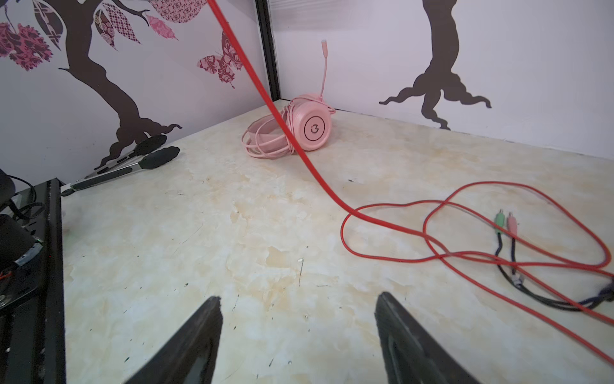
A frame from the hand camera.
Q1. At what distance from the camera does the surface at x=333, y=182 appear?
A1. 39.9cm

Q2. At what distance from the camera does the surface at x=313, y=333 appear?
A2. 21.1cm

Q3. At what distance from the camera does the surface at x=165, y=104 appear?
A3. 67.3cm

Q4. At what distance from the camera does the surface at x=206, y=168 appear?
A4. 49.7cm

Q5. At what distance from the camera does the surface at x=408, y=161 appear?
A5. 42.3cm

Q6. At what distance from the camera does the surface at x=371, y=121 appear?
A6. 60.4cm

